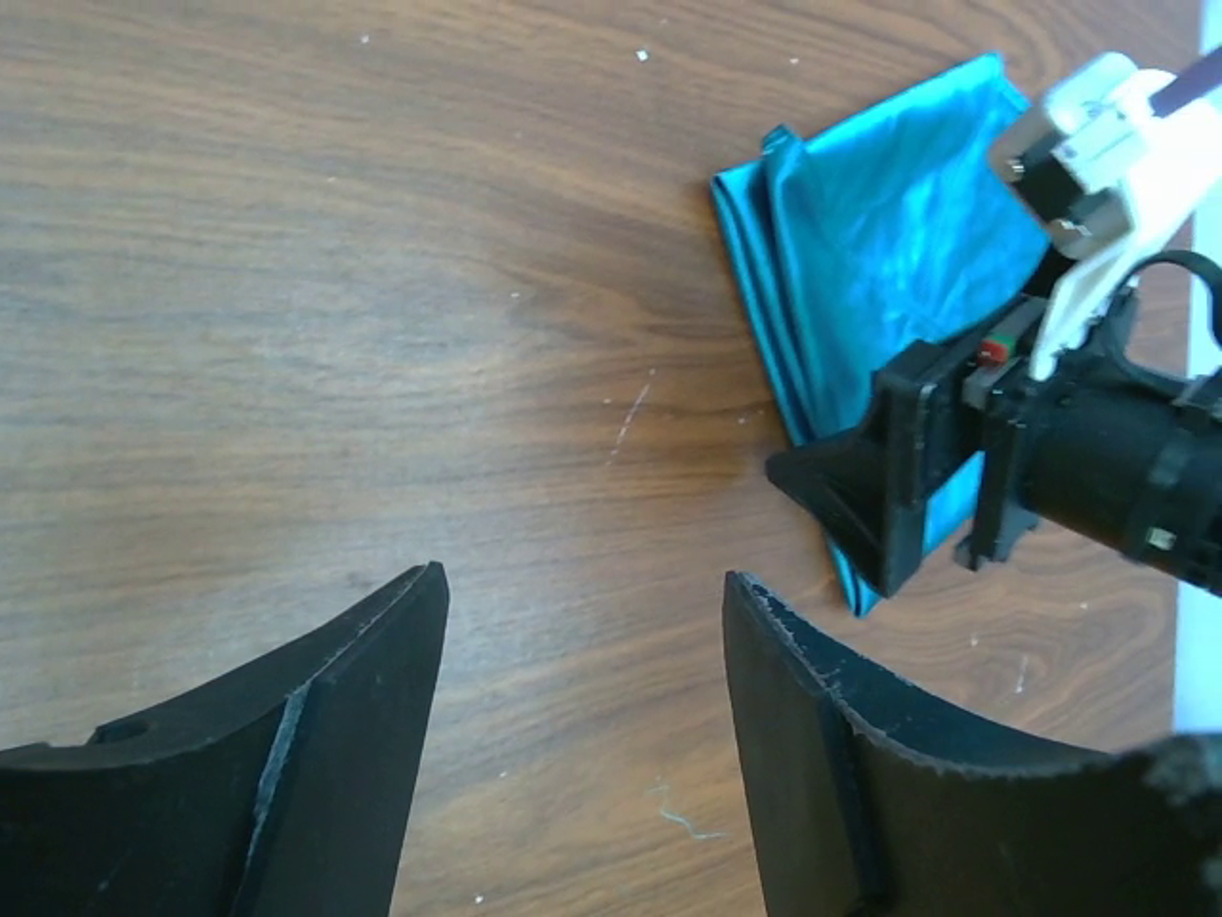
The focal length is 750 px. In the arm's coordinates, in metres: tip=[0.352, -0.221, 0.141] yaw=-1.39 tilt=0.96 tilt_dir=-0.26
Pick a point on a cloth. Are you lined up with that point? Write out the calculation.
Cloth: at (875, 237)
Where the gripper would land, going straight down: (404, 532)
Gap right in the picture ≈ 0.235 m
Gap up in the picture ≈ 0.138 m
Picture right, in the arm's axes = (cos(yaw), sin(yaw)) = (cos(-1.39), sin(-1.39)) = (0.180, -0.984)
Picture up, in the arm's axes = (-sin(yaw), cos(yaw)) = (0.984, 0.180)
Move = gap right × picture right + gap up × picture up = 0.235 × (0.180, -0.984) + 0.138 × (0.984, 0.180) = (0.178, -0.206) m
Target = tip + move = (0.352, -0.221) + (0.178, -0.206) = (0.530, -0.427) m
Length of the move = √(0.178² + (-0.206)²) = 0.272 m
Lined up (within 0.02 m)? 0.272 ≥ 0.02, so no
